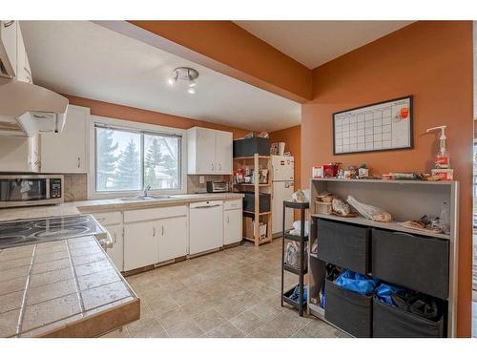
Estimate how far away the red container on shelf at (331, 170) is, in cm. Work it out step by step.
Opposite edges: (323, 169), (339, 169)
Actual size: about 13.6 cm
Size in the image = 339 - 323 = 16 px
Focal length: about 210 px
Depth = focal length * actual size / size in the image = 210 * 13.6 / 16 = 178.5 cm
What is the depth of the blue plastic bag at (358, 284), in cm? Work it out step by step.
Opposite edges: (337, 276), (375, 288)
Actual size: about 28.5 cm
Size in the image = sqrt((375 - 337)^2 + (288 - 276)^2) = 40 px
Depth = focal length * actual size / size in the image = 210 * 28.5 / 40 = 149.6 cm
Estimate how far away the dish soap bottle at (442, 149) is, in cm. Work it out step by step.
Opposite edges: (436, 126), (439, 168)
Actual size: about 24.8 cm
Size in the image = sqrt((439 - 436)^2 + (168 - 126)^2) = 42 px
Depth = focal length * actual size / size in the image = 210 * 24.8 / 42 = 124.0 cm
